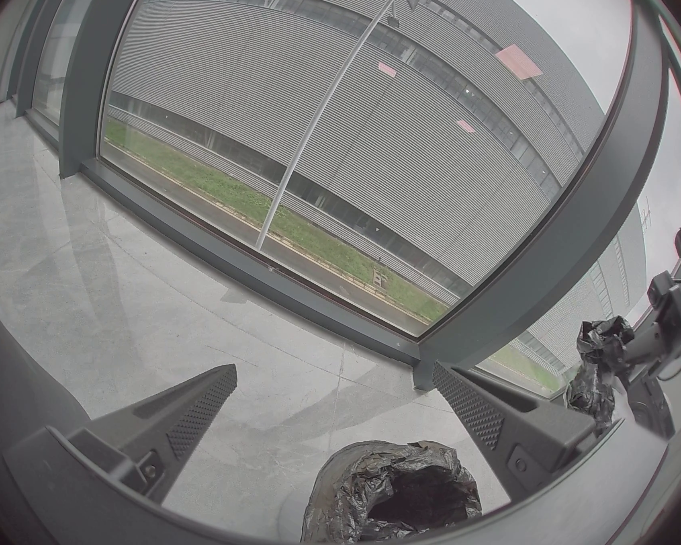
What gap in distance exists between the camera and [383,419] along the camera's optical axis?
46.5cm

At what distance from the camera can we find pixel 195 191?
0.496m

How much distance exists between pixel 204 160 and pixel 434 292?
74.8cm

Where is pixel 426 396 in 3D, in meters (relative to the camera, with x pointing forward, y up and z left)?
(0.592, -0.401, -0.280)

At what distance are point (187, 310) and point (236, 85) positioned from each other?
1.775 ft

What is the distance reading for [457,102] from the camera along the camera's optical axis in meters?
0.323

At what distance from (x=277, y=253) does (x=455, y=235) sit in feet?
1.590

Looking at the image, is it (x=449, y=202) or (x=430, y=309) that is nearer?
(x=449, y=202)

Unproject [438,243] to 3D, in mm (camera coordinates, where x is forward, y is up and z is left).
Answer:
(506, 73, -253)

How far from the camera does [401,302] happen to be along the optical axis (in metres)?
0.616

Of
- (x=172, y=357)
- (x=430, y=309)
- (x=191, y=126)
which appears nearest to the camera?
(x=172, y=357)

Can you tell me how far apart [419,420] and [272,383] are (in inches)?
17.14

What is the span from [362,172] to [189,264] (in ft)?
1.654

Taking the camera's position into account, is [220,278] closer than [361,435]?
No

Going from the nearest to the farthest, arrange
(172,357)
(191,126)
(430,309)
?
(172,357), (191,126), (430,309)

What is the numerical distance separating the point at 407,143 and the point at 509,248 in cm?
39.6

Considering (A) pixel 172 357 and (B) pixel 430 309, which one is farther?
(B) pixel 430 309

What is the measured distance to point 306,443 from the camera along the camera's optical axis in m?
0.344

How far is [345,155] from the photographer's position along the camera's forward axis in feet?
1.383

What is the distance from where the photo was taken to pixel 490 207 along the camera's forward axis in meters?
0.433

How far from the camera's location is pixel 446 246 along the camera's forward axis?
506 millimetres

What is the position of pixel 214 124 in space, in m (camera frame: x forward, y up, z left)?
(0.395, 0.369, 0.315)

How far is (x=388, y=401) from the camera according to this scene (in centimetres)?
51.3
